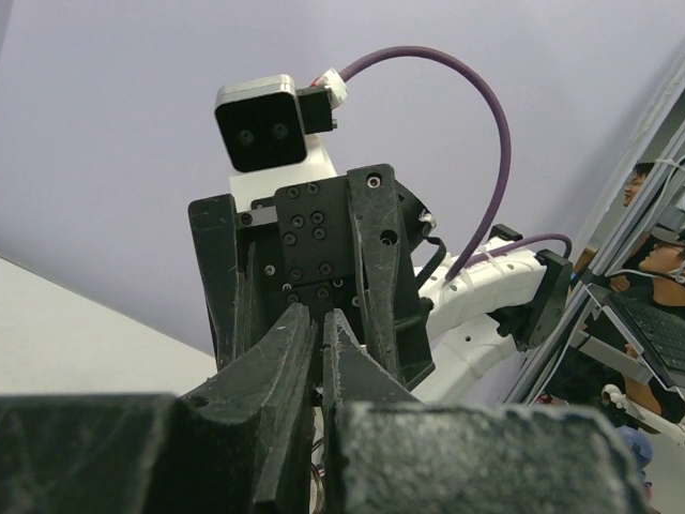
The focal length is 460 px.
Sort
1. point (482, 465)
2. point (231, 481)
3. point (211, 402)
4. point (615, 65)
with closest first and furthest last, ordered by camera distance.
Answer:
point (482, 465) < point (231, 481) < point (211, 402) < point (615, 65)

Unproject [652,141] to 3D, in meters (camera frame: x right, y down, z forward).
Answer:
(0.533, -0.198, 0.800)

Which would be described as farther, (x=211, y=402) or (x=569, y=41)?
(x=569, y=41)

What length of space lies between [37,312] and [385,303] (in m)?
0.705

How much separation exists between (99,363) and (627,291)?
81.6 cm

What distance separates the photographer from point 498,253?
1.567 feet

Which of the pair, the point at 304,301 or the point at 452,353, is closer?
the point at 304,301

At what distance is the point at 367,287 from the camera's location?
0.185 meters

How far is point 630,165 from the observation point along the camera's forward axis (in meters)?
0.805

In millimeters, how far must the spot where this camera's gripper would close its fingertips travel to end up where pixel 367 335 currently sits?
30

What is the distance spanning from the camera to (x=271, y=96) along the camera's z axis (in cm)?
23.1

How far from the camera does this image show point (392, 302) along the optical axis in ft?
0.591

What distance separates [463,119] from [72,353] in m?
0.711

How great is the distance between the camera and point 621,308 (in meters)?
0.659

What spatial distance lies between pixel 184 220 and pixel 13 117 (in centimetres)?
34.2

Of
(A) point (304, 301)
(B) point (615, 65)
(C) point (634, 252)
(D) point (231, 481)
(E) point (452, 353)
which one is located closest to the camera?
(D) point (231, 481)

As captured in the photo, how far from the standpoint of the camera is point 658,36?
76.5 cm

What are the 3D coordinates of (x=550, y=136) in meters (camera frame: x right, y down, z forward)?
(0.359, -0.208, 0.804)

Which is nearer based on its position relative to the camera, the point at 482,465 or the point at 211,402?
the point at 482,465

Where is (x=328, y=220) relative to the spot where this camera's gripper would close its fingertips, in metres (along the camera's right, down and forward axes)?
(0.000, -0.037, 0.081)

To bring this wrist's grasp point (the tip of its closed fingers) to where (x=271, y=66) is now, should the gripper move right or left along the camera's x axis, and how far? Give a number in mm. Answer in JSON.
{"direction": "left", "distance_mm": 108}

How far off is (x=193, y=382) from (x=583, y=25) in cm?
85.0

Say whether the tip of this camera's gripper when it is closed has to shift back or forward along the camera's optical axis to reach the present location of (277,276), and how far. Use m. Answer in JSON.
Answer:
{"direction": "forward", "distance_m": 0.083}

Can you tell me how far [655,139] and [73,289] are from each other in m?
1.073

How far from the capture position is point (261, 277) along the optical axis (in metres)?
0.231

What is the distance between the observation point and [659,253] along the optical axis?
2.319ft

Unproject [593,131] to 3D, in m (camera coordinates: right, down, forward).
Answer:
(0.433, -0.217, 0.804)
